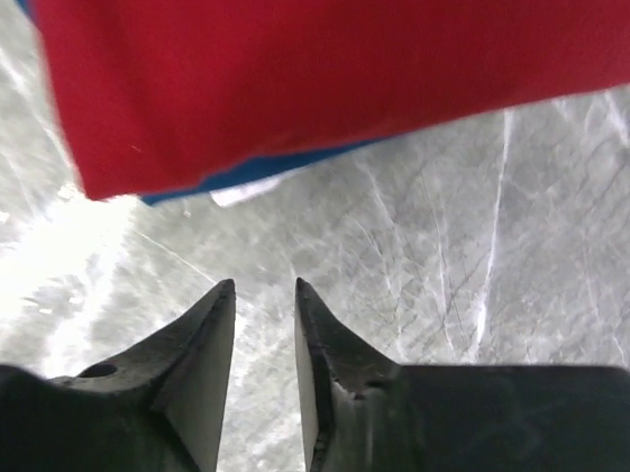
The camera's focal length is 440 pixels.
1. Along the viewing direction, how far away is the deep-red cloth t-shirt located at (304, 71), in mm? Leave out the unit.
108
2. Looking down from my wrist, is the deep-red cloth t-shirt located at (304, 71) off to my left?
No.
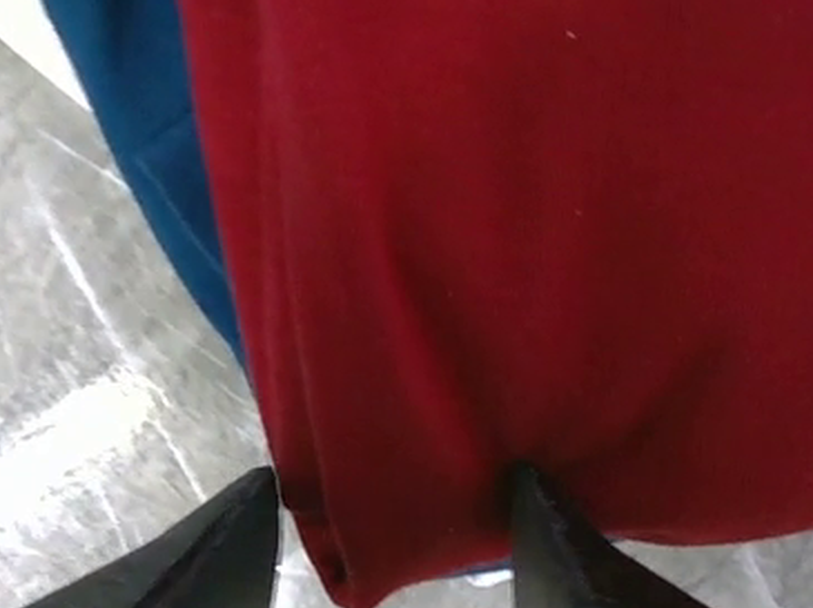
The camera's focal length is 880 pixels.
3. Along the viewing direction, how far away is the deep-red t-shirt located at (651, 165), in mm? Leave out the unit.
122
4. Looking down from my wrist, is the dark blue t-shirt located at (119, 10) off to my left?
Yes.
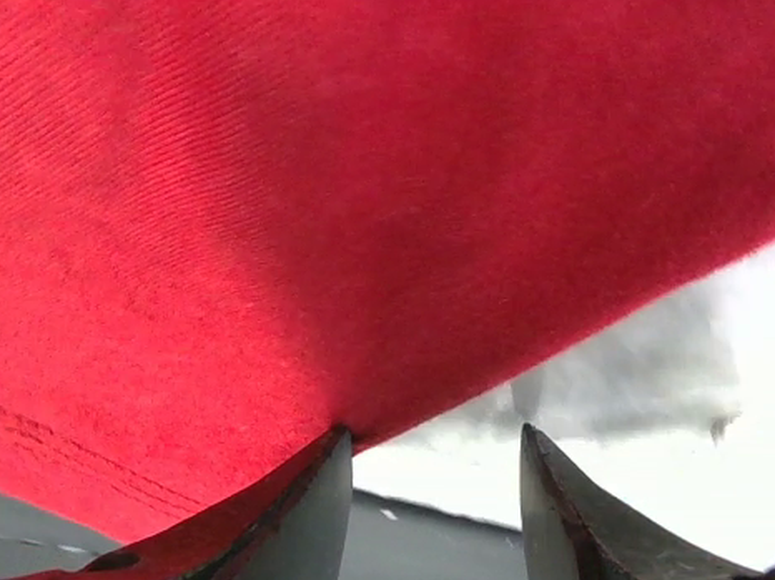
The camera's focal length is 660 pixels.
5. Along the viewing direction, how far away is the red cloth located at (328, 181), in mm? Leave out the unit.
97
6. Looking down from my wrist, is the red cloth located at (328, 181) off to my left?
Yes.
